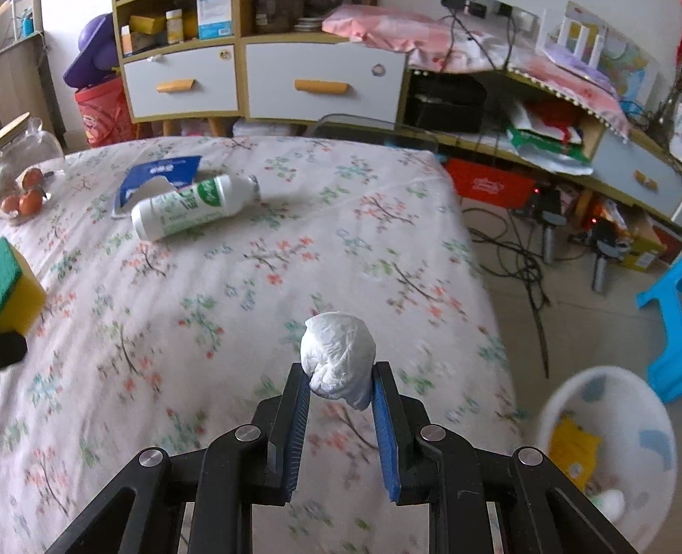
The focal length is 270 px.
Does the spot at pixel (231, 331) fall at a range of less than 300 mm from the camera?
Yes
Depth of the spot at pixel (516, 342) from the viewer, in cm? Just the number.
53.8
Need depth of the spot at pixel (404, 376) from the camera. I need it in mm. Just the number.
176
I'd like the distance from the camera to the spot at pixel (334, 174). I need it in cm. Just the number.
31.2
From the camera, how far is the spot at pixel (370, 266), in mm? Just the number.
233
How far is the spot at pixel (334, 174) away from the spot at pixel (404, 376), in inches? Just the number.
8.7
